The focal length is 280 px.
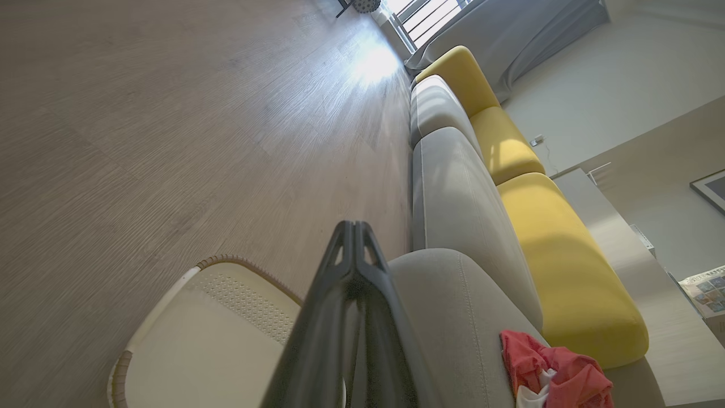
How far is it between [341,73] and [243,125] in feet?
3.185

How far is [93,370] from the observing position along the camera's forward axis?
1.115ft

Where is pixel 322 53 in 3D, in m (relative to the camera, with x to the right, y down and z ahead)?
(-0.207, -0.771, 1.491)

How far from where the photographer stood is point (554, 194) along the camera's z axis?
163.1 cm

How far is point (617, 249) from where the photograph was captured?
145.8 cm

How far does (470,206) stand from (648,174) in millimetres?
1865

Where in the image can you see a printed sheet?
(704, 289)

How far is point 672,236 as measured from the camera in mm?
1580

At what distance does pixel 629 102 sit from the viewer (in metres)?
2.104

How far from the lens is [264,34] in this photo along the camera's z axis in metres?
1.099

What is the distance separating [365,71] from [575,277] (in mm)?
1710

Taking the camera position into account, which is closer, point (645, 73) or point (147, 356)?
point (147, 356)

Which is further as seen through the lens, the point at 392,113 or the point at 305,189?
the point at 392,113

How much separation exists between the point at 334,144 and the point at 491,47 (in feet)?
10.184

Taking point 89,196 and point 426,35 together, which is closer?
point 89,196

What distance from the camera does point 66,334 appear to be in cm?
33.5

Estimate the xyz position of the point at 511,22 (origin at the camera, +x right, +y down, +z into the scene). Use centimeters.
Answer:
(172.8, -199.2, 311.6)

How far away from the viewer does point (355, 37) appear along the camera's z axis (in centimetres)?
220.7
